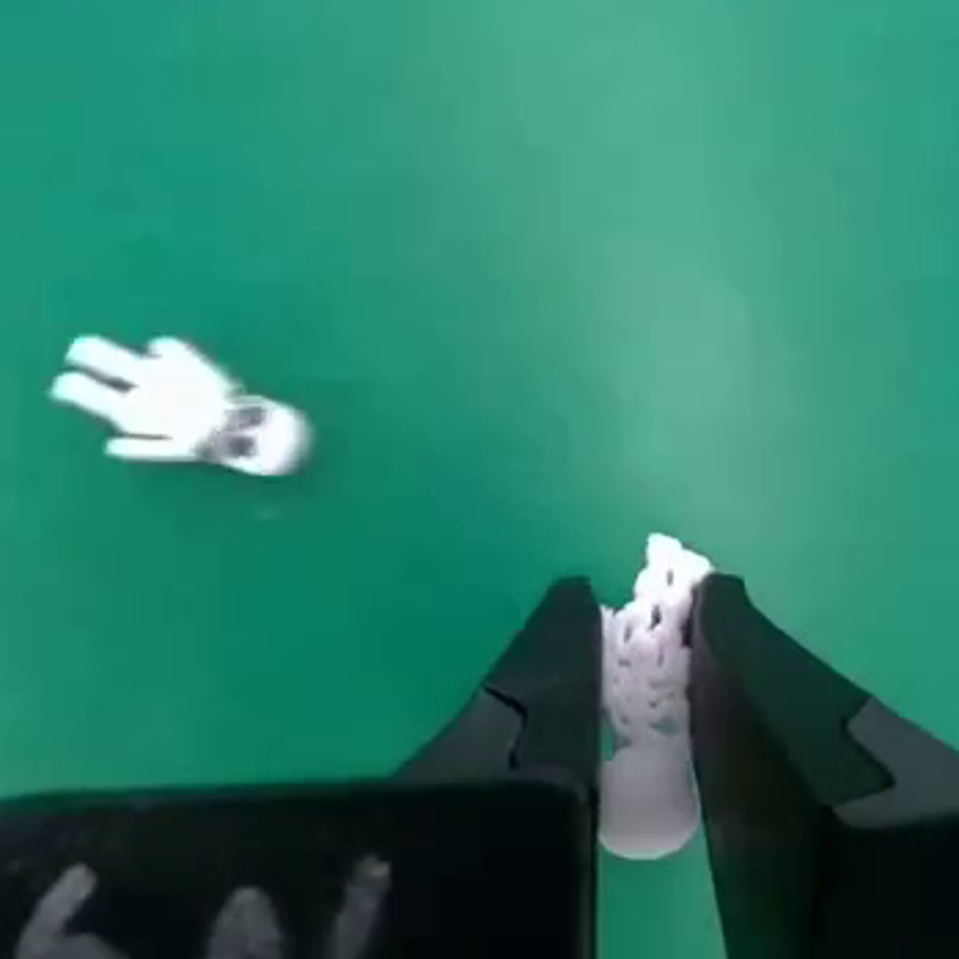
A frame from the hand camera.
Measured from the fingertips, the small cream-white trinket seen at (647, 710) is 1.3 centimetres away.
